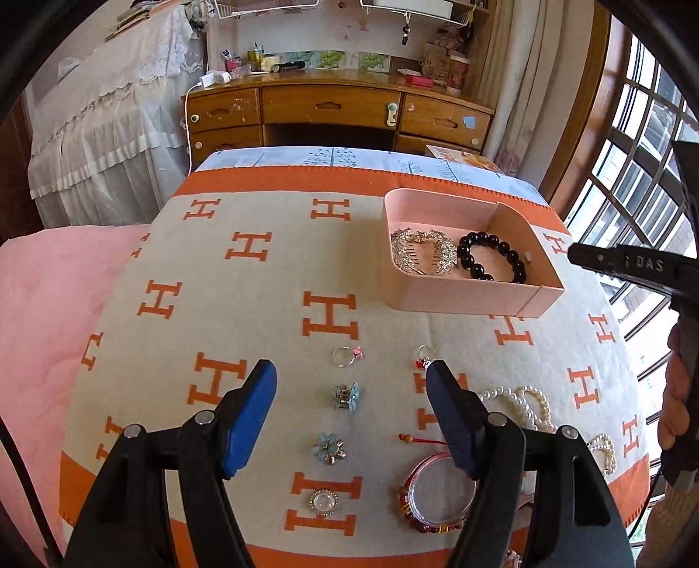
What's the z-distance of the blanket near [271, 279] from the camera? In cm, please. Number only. 24
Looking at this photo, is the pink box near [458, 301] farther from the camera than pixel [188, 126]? No
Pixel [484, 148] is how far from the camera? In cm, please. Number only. 81
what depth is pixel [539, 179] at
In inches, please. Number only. 27
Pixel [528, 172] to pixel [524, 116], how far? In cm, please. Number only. 22
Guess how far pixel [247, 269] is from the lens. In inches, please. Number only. 10
